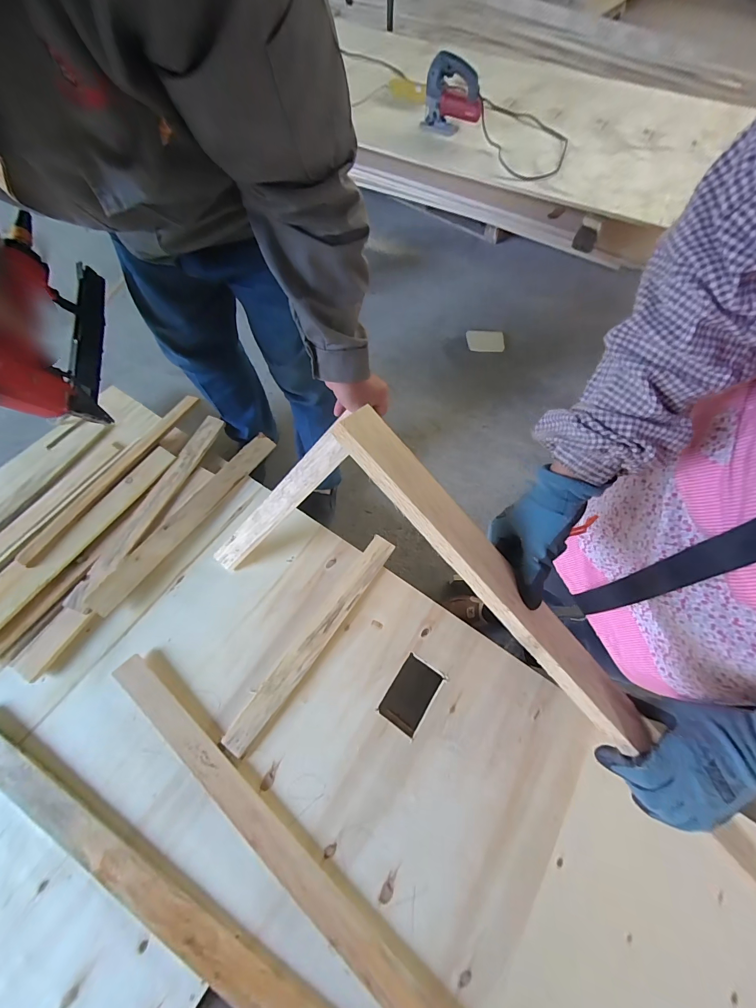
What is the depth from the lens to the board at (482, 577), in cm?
32.9
